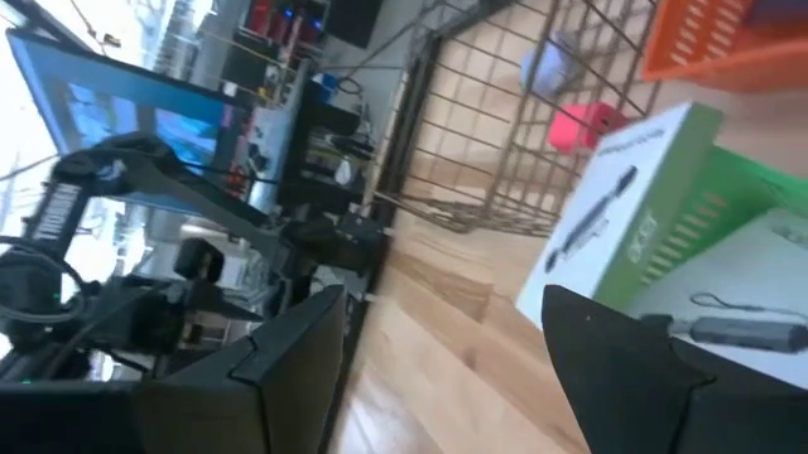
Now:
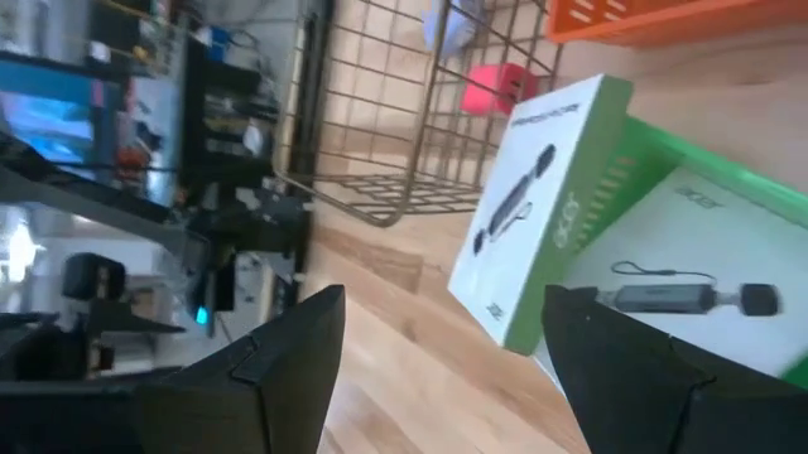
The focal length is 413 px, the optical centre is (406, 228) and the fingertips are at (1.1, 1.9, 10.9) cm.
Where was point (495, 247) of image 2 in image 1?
[568, 265]
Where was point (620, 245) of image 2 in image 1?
[702, 277]
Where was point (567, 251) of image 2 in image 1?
[641, 269]
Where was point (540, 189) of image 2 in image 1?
[619, 208]
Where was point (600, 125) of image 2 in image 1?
[685, 147]
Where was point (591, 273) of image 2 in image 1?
[667, 300]
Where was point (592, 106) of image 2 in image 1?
[678, 130]
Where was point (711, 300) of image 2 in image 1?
[804, 341]
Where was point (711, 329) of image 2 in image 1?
[801, 370]
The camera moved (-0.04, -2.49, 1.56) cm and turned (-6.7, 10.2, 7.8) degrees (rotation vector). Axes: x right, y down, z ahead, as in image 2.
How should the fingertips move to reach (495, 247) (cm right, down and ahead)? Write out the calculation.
Same point in image 1: (568, 265)
Lens distortion: small
With the camera's turn undone = (568, 265) rotated by (6.7, -10.2, -7.8) degrees = (488, 200)
Parallax in y = 200 - 247 = -47 px
Pixels from centre = 200 - 228 = -28 px
Depth = (focal length * move down - pixels from centre * move ahead) / parallax = (413 * (-2.49) - (-28) * 1.56) / (-47) = (-1028.37 - (-43.68)) / (-47) = -984.69 / (-47) = 21.0 cm
Right of the camera = (x - centre x) * depth / focal length = (495 - 406) * 21.0 / 413 = 4.5 cm
Down from the camera = (y - centre y) * depth / focal length = (247 - 228) * 21.0 / 413 = 1.0 cm
From the fingertips = (right, down, depth) - fingertips = (4.5, 1.0, 21.0) - (1.1, 1.9, 10.9) = (3.4, -0.9, 10.1) cm
Between the fingers? no
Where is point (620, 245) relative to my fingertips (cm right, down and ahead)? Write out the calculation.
Same point in image 1: (702, 277)
Lens distortion: small
With the camera's turn undone = (702, 277) rotated by (6.7, -10.2, -7.8) degrees = (602, 194)
Parallax in y = 194 - 245 = -51 px
Pixels from centre = 194 - 228 = -34 px
Depth = (focal length * move down - pixels from centre * move ahead) / parallax = (413 * (-2.49) - (-34) * 1.56) / (-51) = (-1028.37 - (-53.04)) / (-51) = -975.33 / (-51) = 19.1 cm
Right of the camera = (x - centre x) * depth / focal length = (620 - 406) * 19.1 / 413 = 9.9 cm
Down from the camera = (y - centre y) * depth / focal length = (245 - 228) * 19.1 / 413 = 0.8 cm
From the fingertips = (right, down, depth) - fingertips = (9.9, 0.8, 19.1) - (1.1, 1.9, 10.9) = (8.8, -1.1, 8.2) cm
Between the fingers? no
